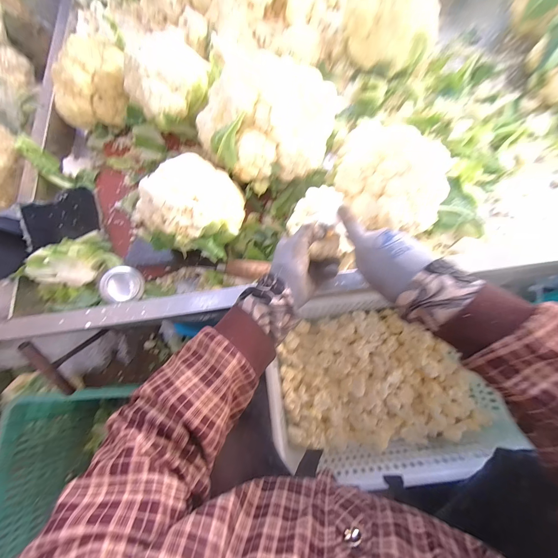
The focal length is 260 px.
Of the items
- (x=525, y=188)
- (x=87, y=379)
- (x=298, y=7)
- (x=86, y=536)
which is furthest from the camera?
(x=87, y=379)

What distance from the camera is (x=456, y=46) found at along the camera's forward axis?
2.142 feet

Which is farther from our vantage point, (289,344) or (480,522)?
(289,344)

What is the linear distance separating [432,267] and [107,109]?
61.8 centimetres

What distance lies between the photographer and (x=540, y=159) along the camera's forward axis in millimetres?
537

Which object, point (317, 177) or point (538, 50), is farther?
point (538, 50)

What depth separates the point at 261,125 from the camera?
14.90 inches

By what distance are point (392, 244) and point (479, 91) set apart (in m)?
0.590

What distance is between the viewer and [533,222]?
1.604 ft

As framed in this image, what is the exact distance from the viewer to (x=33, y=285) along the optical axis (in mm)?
444

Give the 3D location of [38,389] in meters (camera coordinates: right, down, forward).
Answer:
(-0.632, 0.292, 0.682)

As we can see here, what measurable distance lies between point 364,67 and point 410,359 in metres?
0.685

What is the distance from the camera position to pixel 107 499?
204mm

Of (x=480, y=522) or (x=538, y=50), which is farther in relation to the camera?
(x=538, y=50)

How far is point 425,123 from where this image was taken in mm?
563

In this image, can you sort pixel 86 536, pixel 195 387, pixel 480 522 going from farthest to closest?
pixel 480 522 > pixel 195 387 > pixel 86 536

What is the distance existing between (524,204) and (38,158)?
93.4cm

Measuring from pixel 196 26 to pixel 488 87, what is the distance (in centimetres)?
66.2

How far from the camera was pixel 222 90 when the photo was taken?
37.2 centimetres

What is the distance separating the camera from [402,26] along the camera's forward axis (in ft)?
1.636

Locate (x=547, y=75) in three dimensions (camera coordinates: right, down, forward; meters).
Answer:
(0.548, -0.416, 0.530)

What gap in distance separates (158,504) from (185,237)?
0.981 feet

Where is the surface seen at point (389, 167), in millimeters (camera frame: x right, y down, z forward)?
(159, -160, 373)
